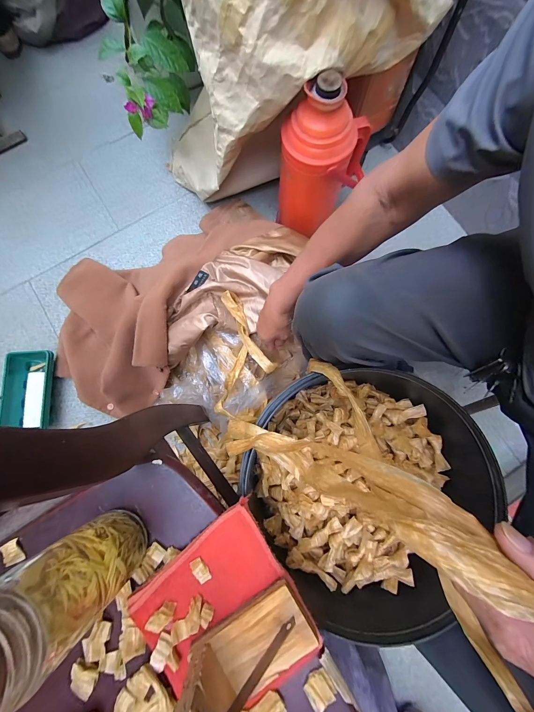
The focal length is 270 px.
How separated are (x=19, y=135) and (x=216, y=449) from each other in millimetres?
1240

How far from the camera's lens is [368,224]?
1.190ft

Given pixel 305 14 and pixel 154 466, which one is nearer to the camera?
pixel 154 466

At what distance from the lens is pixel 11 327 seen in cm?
79.3

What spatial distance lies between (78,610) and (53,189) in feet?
3.741

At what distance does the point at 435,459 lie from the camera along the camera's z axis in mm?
427

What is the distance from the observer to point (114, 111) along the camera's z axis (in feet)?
3.129

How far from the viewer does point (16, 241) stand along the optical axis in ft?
2.750

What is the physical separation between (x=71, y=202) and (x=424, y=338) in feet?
3.604

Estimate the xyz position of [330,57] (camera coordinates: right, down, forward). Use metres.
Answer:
(0.109, -0.510, 0.460)

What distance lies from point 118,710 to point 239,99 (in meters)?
0.864

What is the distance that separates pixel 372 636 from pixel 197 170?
40.79 inches

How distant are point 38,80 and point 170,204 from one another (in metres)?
0.718

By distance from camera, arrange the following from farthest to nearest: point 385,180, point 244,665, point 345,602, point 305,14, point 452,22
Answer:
point 452,22 → point 305,14 → point 345,602 → point 385,180 → point 244,665

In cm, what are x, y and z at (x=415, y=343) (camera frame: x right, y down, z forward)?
(17.9, -1.5, 32.3)

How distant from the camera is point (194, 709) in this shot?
200mm

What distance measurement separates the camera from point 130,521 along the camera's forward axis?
281 mm

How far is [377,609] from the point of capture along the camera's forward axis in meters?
0.359

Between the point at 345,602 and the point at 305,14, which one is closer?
the point at 345,602

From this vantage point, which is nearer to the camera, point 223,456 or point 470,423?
point 470,423

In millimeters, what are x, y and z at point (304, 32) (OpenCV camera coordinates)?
(61, -531, 442)

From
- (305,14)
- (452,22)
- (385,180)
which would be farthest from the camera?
(452,22)

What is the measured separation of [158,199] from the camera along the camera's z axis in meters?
0.874
